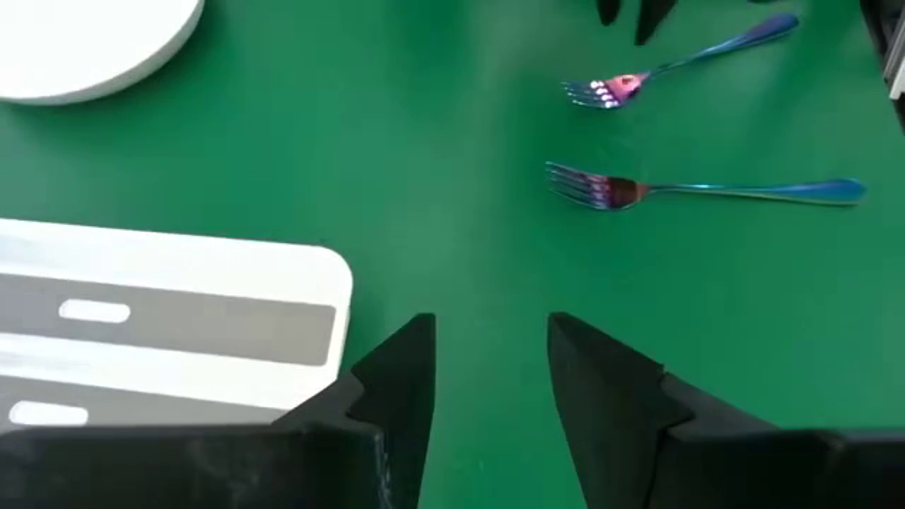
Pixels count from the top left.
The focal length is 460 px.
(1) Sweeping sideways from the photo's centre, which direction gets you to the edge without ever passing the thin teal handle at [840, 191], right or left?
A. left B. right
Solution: A.
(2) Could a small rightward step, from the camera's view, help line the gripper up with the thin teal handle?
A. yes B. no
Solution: A.
